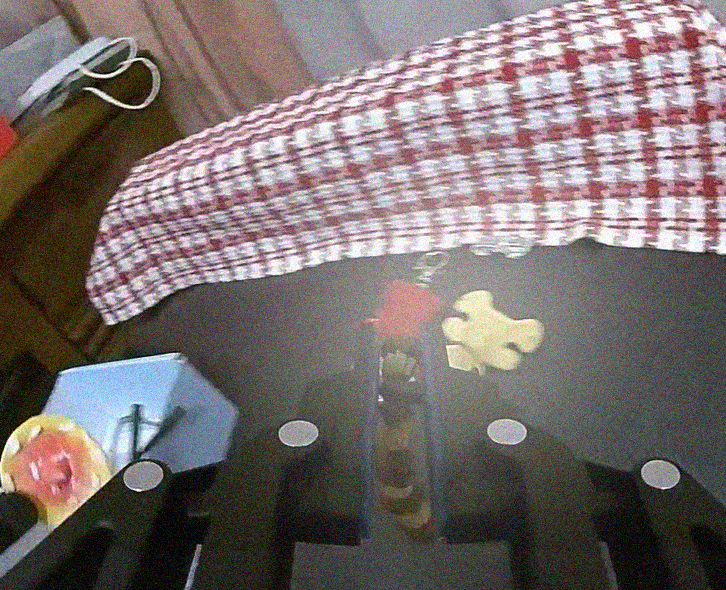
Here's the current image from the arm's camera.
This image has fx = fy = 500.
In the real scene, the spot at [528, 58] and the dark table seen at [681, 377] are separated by 22 cm, point to point.
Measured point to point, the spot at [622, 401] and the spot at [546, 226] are 15 cm apart.
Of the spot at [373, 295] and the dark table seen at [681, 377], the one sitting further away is the spot at [373, 295].
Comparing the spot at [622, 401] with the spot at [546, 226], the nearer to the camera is the spot at [622, 401].
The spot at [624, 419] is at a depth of 22 cm.
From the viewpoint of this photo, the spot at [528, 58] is 28 cm away.
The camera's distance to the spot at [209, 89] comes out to 78 cm.
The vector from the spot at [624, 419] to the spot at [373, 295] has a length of 21 cm.
